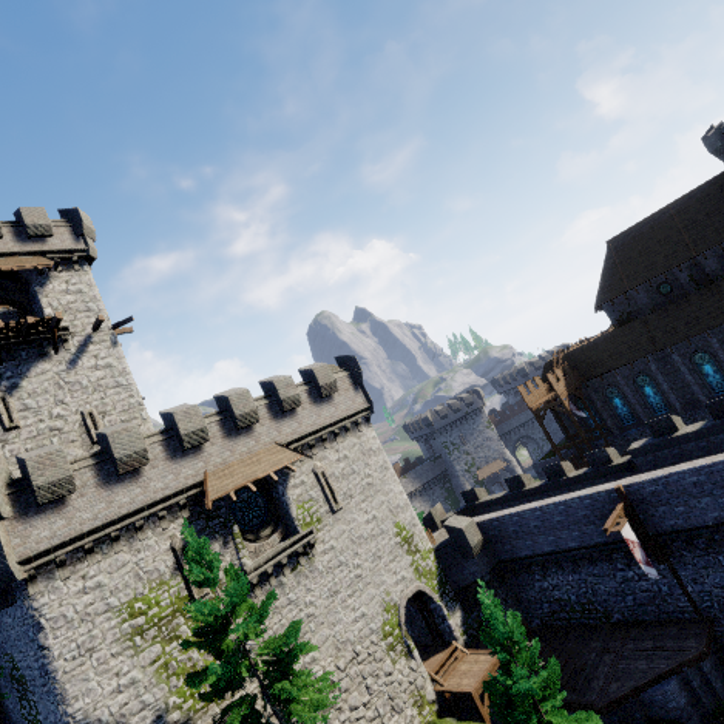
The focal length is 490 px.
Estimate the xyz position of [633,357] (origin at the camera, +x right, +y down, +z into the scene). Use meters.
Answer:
(25.05, -0.53, 47.35)

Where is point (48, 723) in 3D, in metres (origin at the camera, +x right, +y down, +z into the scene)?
(-11.11, 12.71, 17.54)

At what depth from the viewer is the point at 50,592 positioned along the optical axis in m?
17.6

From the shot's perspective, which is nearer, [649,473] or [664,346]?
[649,473]

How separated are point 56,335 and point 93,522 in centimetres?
1176

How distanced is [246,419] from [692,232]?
4370 centimetres

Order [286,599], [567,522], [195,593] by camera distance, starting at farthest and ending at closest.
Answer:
1. [567,522]
2. [286,599]
3. [195,593]

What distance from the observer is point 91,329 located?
91.3 feet

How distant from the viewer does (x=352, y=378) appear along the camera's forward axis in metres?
31.5

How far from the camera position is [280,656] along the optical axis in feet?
57.4

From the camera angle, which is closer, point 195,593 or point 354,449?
point 195,593

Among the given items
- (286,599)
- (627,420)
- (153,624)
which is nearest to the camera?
(153,624)

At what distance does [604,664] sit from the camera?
25.5m

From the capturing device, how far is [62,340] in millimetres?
26312

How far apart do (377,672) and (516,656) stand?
303 inches

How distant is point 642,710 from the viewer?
23194 millimetres

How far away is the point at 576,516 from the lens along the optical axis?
27848 millimetres

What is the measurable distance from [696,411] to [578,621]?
996 inches

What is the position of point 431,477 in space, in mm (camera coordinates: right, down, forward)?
(10685, 18145, 79835)

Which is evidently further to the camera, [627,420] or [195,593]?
[627,420]

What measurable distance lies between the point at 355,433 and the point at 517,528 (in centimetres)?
1105

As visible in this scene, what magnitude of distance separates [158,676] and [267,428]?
1130cm

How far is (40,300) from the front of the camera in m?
26.4
